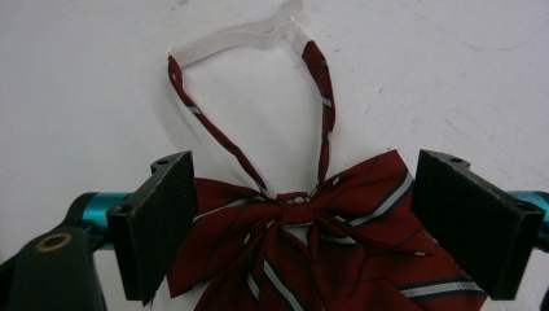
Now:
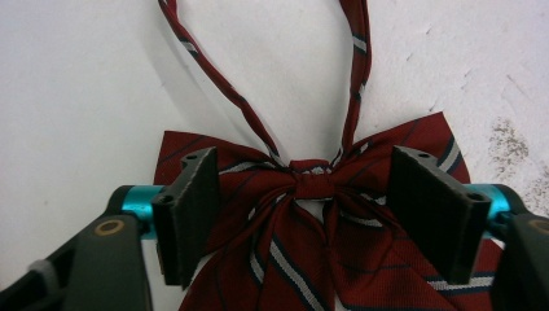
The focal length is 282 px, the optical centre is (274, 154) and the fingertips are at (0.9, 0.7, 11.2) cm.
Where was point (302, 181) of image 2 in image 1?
[287, 209]
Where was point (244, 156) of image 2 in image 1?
[238, 193]
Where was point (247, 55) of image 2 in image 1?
[239, 114]
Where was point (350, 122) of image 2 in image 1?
[322, 160]
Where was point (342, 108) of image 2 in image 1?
[316, 151]
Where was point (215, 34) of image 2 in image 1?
[213, 99]
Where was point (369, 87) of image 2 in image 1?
[338, 134]
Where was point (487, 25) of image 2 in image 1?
[424, 83]
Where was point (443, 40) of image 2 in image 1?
[392, 96]
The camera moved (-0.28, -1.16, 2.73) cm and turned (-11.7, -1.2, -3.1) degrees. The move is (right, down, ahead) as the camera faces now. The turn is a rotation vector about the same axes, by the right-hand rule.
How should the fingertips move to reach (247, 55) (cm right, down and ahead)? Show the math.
In image 1: (239, 114)
Lens distortion: small
With the camera's turn undone = (239, 114) rotated by (11.7, 1.2, 3.1) degrees = (247, 51)
Parallax in y = 51 - 55 = -4 px, too small to triangulate
Estimated depth ≈ 13.9 cm
Right of the camera = (x - centre x) · depth / focal length = (247 - 274) · 13.9 / 282 = -1.3 cm
Down from the camera = (y - centre y) · depth / focal length = (55 - 154) · 13.9 / 282 = -4.9 cm
From the fingertips = (right, down, depth) - fingertips = (-1.3, -4.9, 13.9) - (0.9, 0.7, 11.2) = (-2.2, -5.6, 2.7) cm
If I closed now, would that point be between the fingertips? no
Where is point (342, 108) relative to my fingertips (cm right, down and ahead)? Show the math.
In image 1: (316, 151)
Lens distortion: small
With the camera's turn undone = (316, 151) rotated by (11.7, 1.2, 3.1) degrees = (325, 95)
Parallax in x = 325 - 342 = -17 px
Pixels from centre = 325 - 274 = 51 px
Depth = (focal length · move right - pixels from centre · move ahead) / parallax = (282 · (-0.28) - 51 · 2.73) / (-17) = (-78.96 - 139.23) / (-17) = -218.19 / (-17) = 12.8 cm
Right of the camera = (x - centre x) · depth / focal length = (342 - 274) · 12.8 / 282 = 3.1 cm
Down from the camera = (y - centre y) · depth / focal length = (108 - 154) · 12.8 / 282 = -2.1 cm
From the fingertips = (right, down, depth) - fingertips = (3.1, -2.1, 12.8) - (0.9, 0.7, 11.2) = (2.2, -2.8, 1.6) cm
If I closed now, would that point be between the fingertips? no
